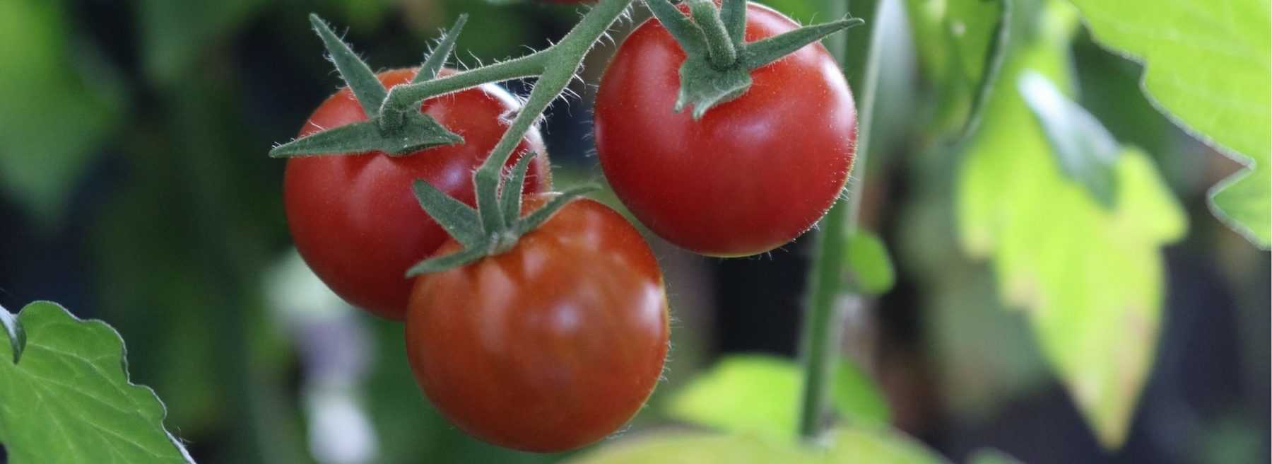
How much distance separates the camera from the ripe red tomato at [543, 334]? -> 19.8cm.
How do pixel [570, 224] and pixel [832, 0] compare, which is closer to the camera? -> Pixel [570, 224].
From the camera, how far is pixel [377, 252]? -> 21.2cm.
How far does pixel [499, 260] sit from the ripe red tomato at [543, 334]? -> 0.9cm.
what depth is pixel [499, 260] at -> 20.1cm.
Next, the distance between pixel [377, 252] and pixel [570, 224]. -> 2.3cm.
